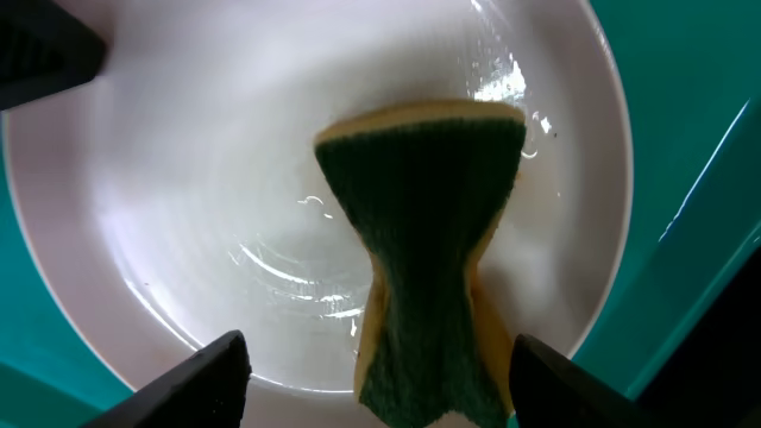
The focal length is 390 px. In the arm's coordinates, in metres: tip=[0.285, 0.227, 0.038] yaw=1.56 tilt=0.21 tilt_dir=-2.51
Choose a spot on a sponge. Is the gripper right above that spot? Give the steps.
Sponge: at (423, 262)
Spot straight below the gripper: (392, 281)
Gap right in the image ≈ 0.011 m
Gap up in the image ≈ 0.019 m
Image right, in the arm's axes = (cos(yaw), sin(yaw)) = (cos(1.56), sin(1.56)) = (0.011, 1.000)
Image up, in the arm's axes = (-sin(yaw), cos(yaw)) = (-1.000, 0.011)
Move = gap right * image right + gap up * image up = 0.011 * (0.011, 1.000) + 0.019 * (-1.000, 0.011) = (-0.019, 0.011) m
New position = tip + move = (0.285, 0.227) + (-0.019, 0.011) = (0.266, 0.238) m
Length of the move = sqrt((-0.019)^2 + 0.011^2) = 0.022 m
Lined up (within 0.02 m)? 0.022 >= 0.02, so no
